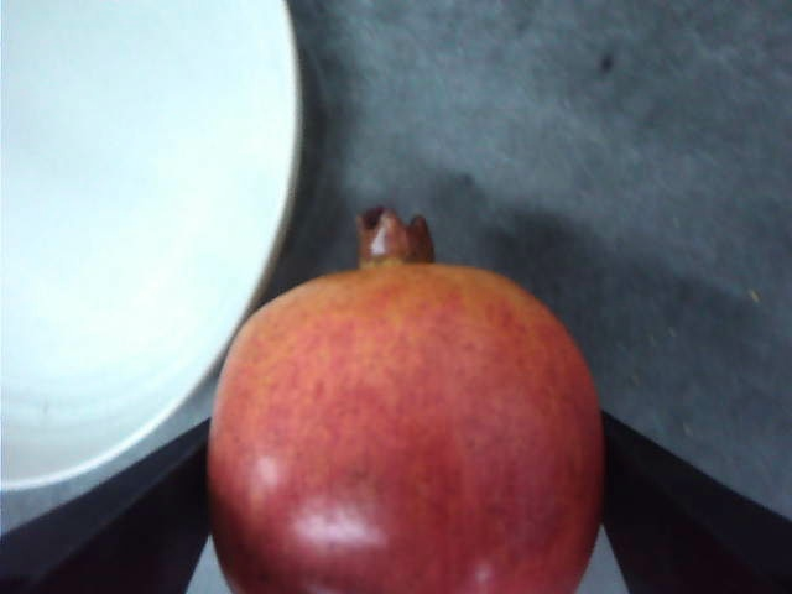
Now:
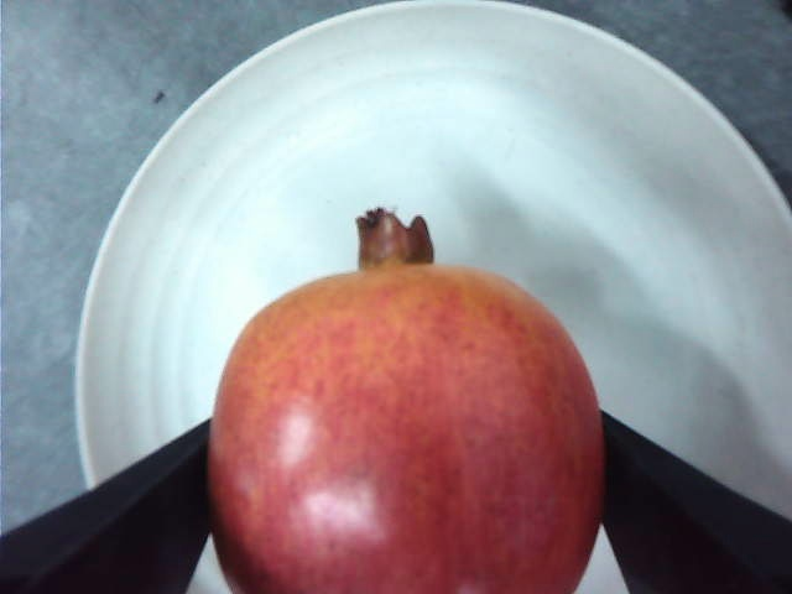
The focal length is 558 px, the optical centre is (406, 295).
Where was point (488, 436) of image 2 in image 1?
moved
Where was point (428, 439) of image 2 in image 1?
moved
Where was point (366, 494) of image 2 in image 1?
moved
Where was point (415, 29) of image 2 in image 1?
out of view
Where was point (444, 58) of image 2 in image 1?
out of view
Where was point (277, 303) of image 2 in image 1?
moved
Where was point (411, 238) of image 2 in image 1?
moved
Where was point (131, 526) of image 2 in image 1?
on the gripper
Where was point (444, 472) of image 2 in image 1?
moved
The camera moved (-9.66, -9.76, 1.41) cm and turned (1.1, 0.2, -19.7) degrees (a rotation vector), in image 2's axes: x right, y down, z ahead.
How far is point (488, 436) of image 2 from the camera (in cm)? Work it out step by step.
Same point in image 1: it moved, so can't triangulate
Estimated depth ≈ 8.0 cm
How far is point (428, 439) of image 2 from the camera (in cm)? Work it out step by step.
Same point in image 1: it moved, so can't triangulate
Estimated depth ≈ 7.8 cm
